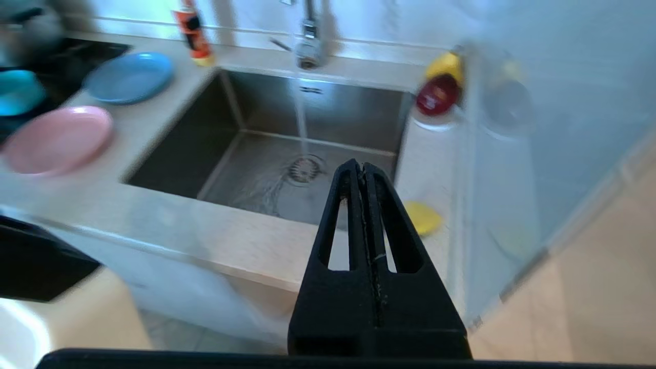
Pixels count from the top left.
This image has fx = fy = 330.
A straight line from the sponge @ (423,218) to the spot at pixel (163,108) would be 61.9 cm long.
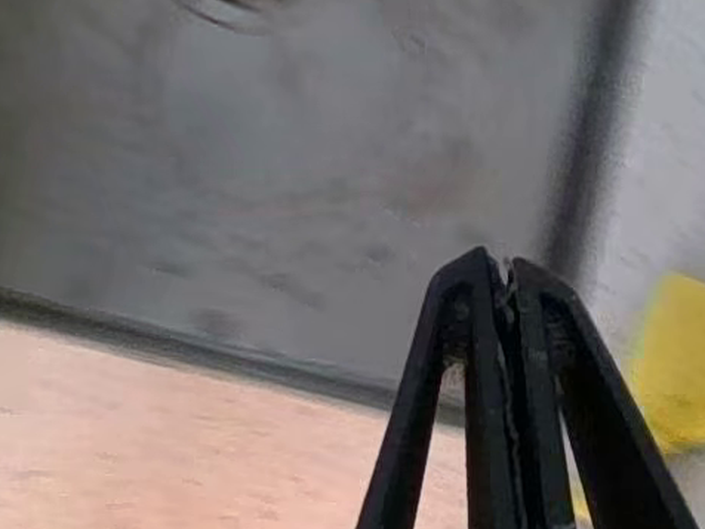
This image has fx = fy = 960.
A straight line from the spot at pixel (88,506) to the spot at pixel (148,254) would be 26.9 cm long.
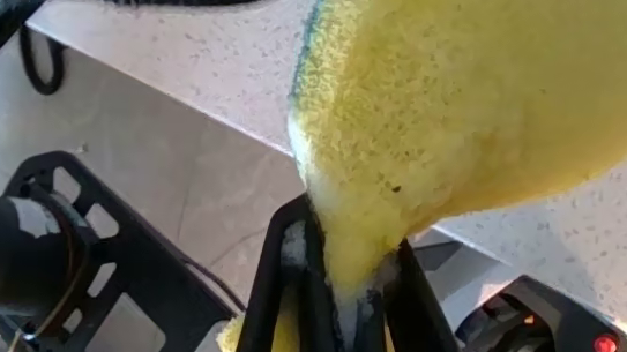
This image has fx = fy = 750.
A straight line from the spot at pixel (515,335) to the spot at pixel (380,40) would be 106.7 cm long.
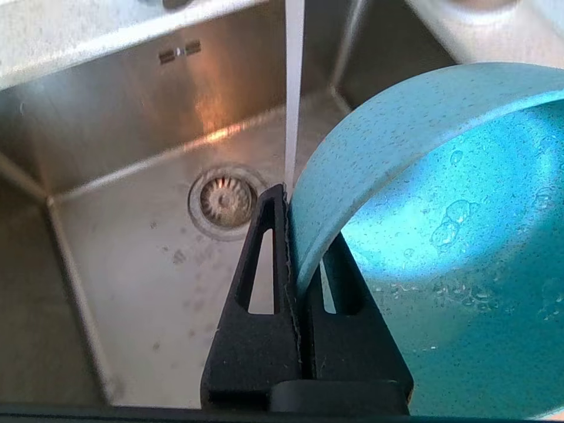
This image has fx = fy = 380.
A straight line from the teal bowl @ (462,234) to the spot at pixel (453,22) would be 36.3 cm long.
